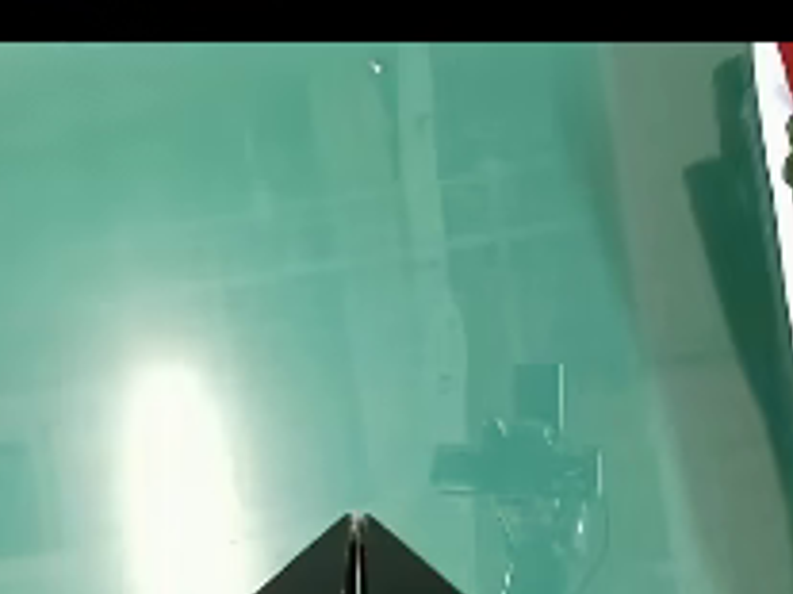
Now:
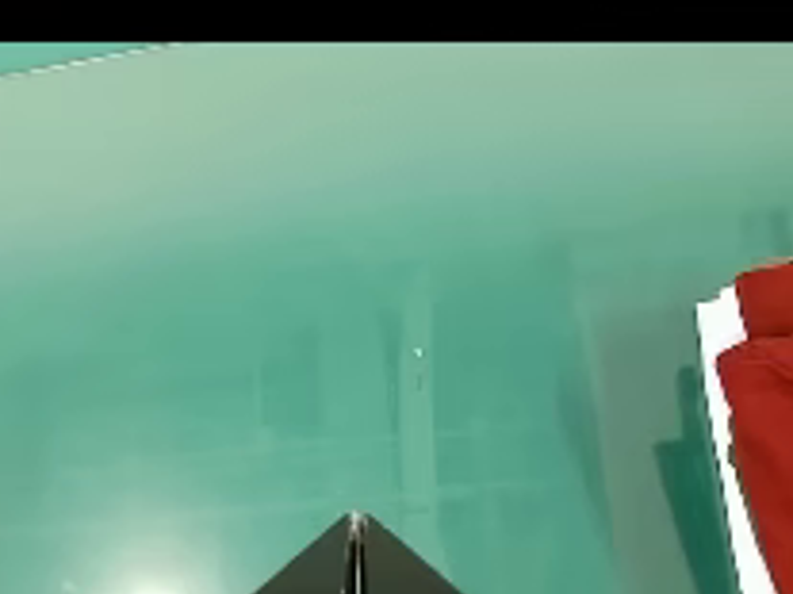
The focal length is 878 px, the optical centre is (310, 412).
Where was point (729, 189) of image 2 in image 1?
out of view
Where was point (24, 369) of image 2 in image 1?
out of view
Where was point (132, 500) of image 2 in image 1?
[43, 300]
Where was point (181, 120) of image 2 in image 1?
out of view
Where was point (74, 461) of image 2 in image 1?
out of view
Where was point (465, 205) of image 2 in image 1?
out of view
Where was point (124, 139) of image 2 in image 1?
out of view
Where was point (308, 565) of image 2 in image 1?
on the gripper
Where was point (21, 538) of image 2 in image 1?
out of view
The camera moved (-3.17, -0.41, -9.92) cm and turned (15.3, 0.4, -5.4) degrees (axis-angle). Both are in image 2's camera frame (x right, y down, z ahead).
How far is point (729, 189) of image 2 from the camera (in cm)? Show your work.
Same point in image 1: out of view, so can't triangulate
Estimated depth ≈ 55.1 cm
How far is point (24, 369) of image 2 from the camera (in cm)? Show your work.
Same point in image 1: out of view, so can't triangulate
Estimated depth ≈ 61.4 cm
